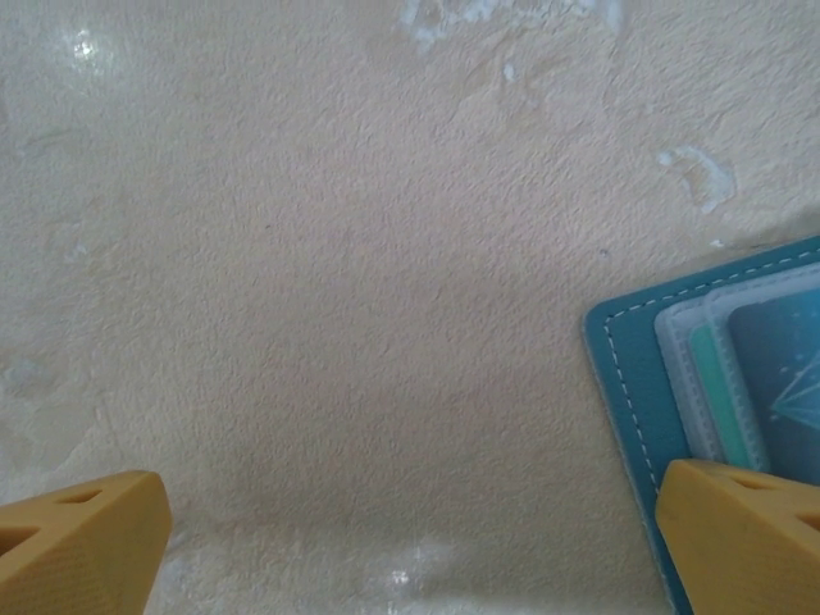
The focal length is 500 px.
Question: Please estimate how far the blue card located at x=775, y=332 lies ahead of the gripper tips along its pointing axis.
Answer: 6 mm.

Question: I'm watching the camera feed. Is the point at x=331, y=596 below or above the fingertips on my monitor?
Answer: Below.

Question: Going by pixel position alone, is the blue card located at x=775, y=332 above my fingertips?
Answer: Yes.

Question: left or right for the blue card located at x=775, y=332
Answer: Right.

